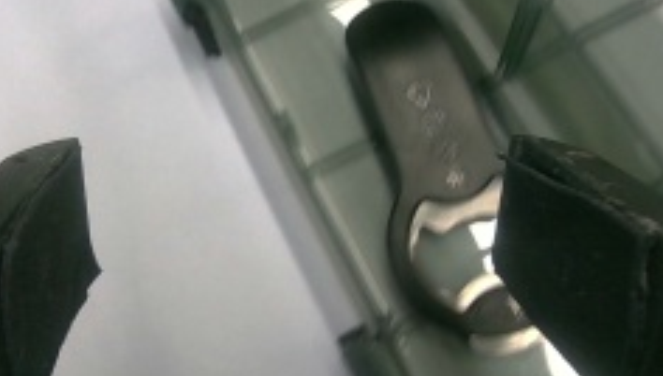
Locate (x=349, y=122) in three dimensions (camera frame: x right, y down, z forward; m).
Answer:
(0.005, -0.019, 0.177)

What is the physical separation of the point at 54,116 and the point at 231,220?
0.071m

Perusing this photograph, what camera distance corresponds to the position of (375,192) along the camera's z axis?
171 mm

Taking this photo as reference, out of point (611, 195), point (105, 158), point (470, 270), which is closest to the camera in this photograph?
point (611, 195)

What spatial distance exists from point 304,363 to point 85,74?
0.116m

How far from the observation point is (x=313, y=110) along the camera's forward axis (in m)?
0.179

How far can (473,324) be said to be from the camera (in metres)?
0.154

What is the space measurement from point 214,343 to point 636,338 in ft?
0.366

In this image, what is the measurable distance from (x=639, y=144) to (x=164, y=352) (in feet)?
0.451

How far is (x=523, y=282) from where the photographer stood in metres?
0.100

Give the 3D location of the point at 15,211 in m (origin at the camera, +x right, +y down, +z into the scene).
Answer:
(-0.040, 0.003, 0.073)

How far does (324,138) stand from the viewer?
0.578ft

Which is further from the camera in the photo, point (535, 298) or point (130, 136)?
point (130, 136)

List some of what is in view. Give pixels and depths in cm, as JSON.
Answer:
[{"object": "flat metal spanner", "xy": [434, 169], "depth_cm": 16.2}]

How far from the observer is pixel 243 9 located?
7.53 inches

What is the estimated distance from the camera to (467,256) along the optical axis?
0.533 feet

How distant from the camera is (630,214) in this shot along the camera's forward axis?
0.080 meters

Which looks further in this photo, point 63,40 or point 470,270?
point 63,40
